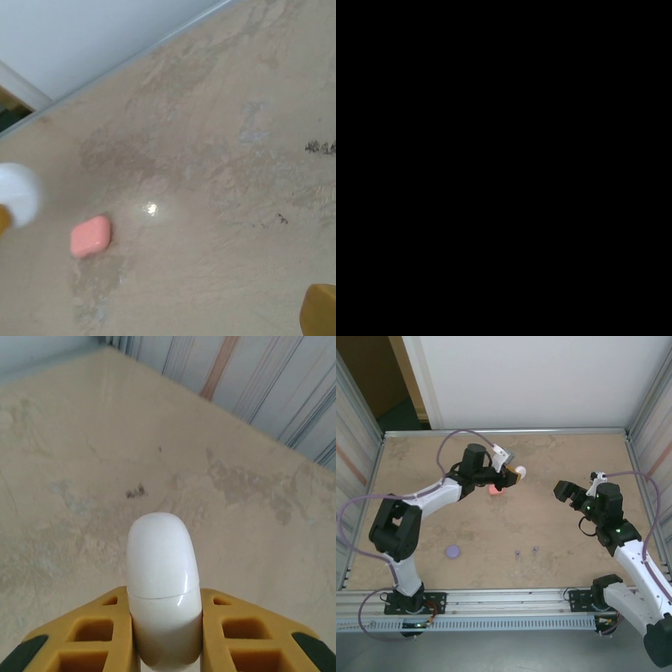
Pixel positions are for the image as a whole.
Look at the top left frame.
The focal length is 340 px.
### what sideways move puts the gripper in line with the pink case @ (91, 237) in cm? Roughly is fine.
left by 5

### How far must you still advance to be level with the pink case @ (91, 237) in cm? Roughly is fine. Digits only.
27

